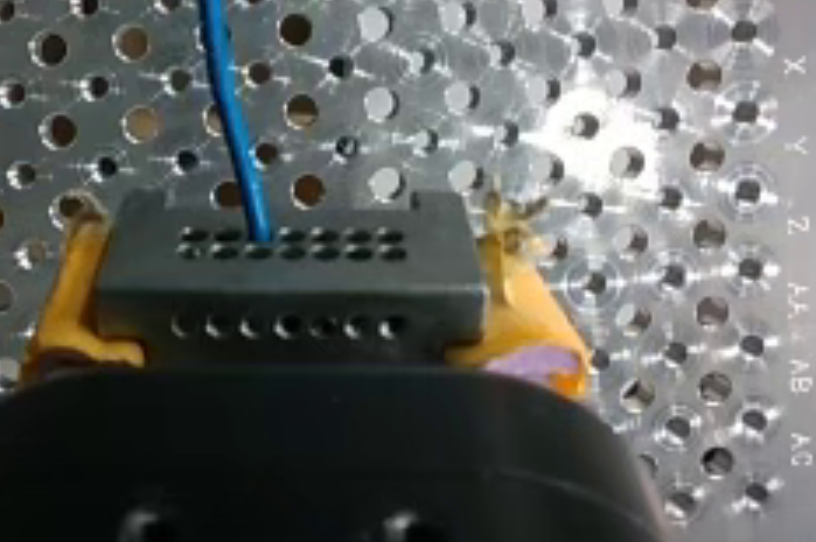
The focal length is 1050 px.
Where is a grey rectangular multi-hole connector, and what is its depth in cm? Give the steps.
Pixel: (358, 291)
Endpoints: (99, 277), (481, 277)
Size in pixels = 481 - 99 = 382 px
Real size ≈ 4.1 cm
Distance from the camera = focal length * real size / size in pixels = 1050 * 4.1 / 382 = 11.3 cm
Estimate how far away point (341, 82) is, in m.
0.259
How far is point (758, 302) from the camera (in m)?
0.270
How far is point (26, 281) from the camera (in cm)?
26.2
